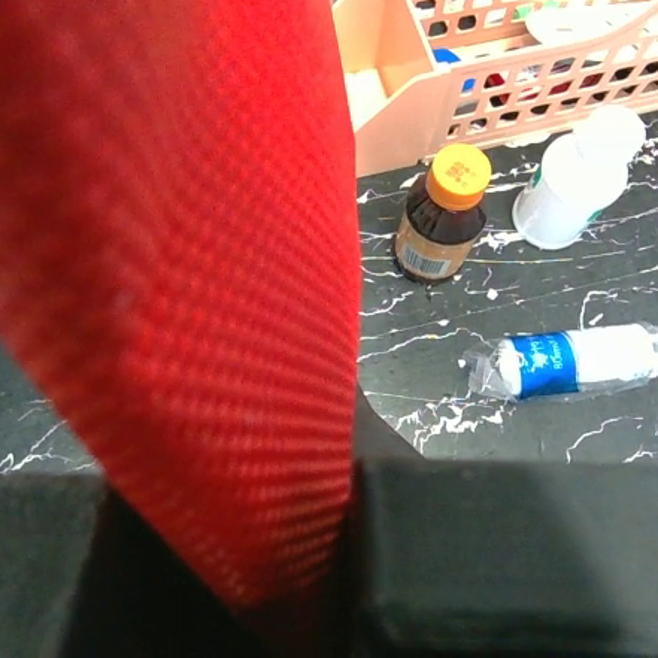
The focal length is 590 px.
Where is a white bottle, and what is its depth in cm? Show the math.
Location: (579, 179)
Edge pixels: (549, 145), (609, 205)
Apparent size = √((609 - 549)² + (205 - 145)²) = 85 px
Physical size ≈ 4.6 cm
Depth = focal length · physical size / apparent size = 590 · 4.6 / 85 = 31.9 cm
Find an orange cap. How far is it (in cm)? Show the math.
Location: (460, 173)
Edge pixels: (443, 207), (473, 147)
Apparent size = √((473 - 443)² + (207 - 147)²) = 67 px
Physical size ≈ 3.2 cm
Depth = focal length · physical size / apparent size = 590 · 3.2 / 67 = 28.2 cm
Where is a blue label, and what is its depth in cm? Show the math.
Location: (549, 370)
Edge pixels: (541, 334), (548, 395)
Apparent size = √((548 - 541)² + (395 - 334)²) = 61 px
Physical size ≈ 3.4 cm
Depth = focal length · physical size / apparent size = 590 · 3.4 / 61 = 32.9 cm
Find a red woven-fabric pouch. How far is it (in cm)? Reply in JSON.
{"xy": [69, 117], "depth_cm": 3.9}
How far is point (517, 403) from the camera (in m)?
0.34
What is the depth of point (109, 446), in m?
0.04
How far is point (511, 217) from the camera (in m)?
0.38
